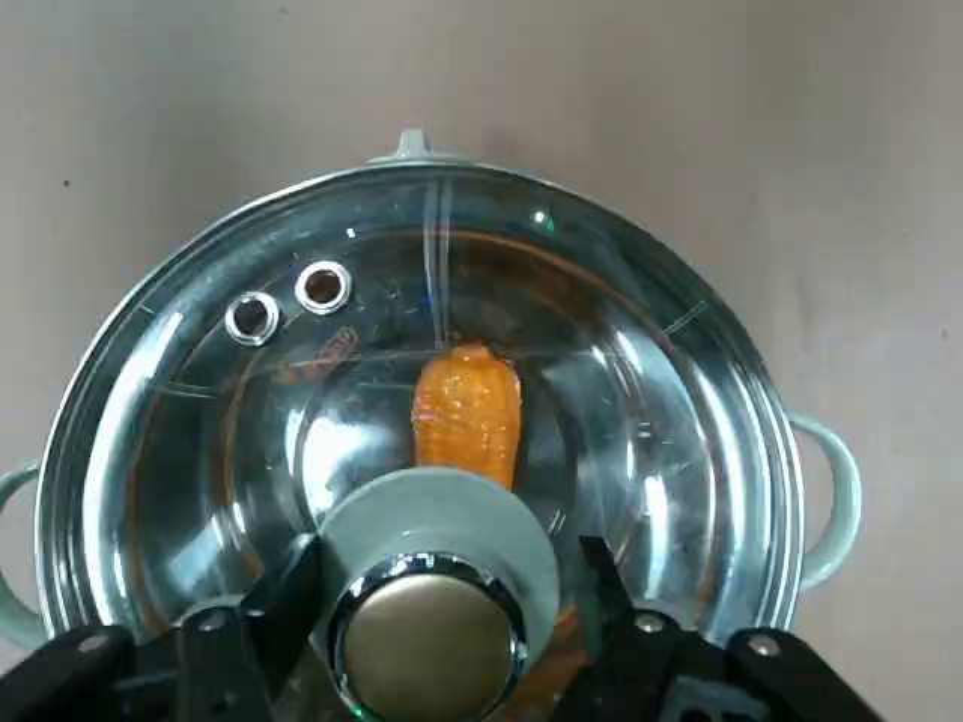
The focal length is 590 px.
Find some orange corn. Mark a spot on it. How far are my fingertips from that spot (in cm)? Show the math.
Where the fingertips would meet: pixel (453, 558), depth: about 15.6 cm
Orange corn: pixel (467, 414), depth: about 24.2 cm
Ahead = object depth - fingertip depth = 24.2 - 15.6 = 8.6 cm
Right of the fingertips: about 0.1 cm
Down from the fingertips: about -3.2 cm
Straight-line distance = sqrt(ahead^2 + right^2 + down^2) = sqrt(8.6^2 + 0.1^2 + (-3.2)^2) = 9.2 cm
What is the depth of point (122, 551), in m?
0.192
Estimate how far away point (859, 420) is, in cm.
34.1
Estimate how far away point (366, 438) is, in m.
0.256
